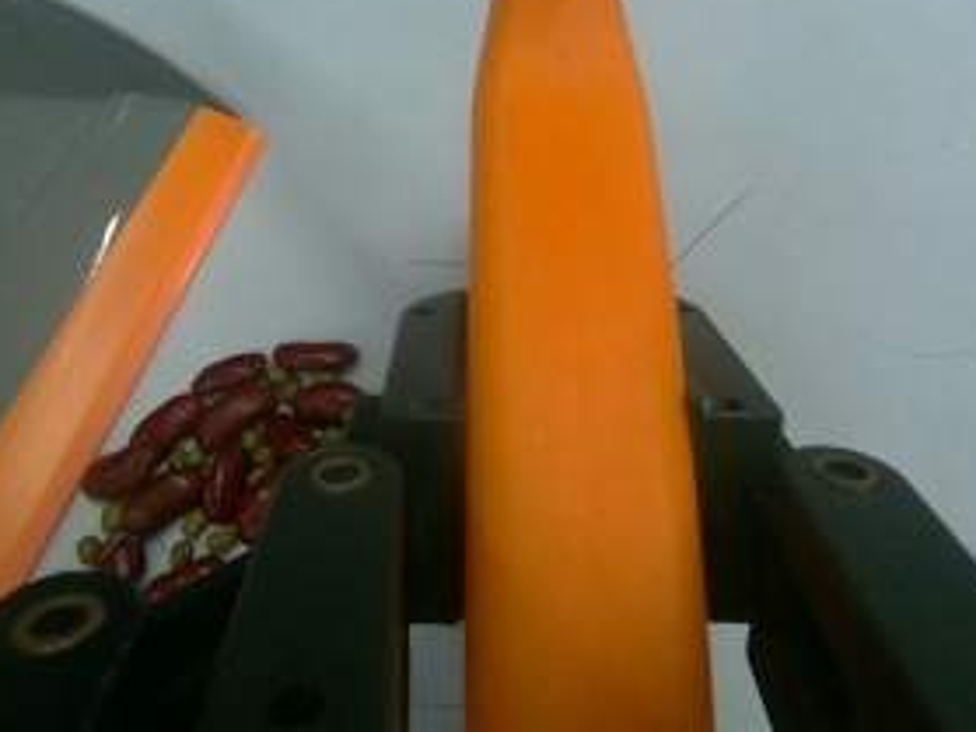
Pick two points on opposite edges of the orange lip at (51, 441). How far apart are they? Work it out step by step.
Actual size: about 1.9 cm
Endpoints: (7, 414), (87, 464)
Apparent size = sqrt((87 - 7)^2 + (464 - 414)^2) = 94 px
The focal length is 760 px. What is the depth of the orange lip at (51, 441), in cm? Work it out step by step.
Depth = focal length * actual size / apparent size = 760 * 1.9 / 94 = 15.4 cm
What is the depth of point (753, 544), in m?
0.08
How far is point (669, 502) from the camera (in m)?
0.07
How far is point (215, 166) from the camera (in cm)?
17.9
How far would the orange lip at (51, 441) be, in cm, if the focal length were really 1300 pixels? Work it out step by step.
Depth = focal length * actual size / apparent size = 1300 * 1.9 / 94 = 26.3 cm
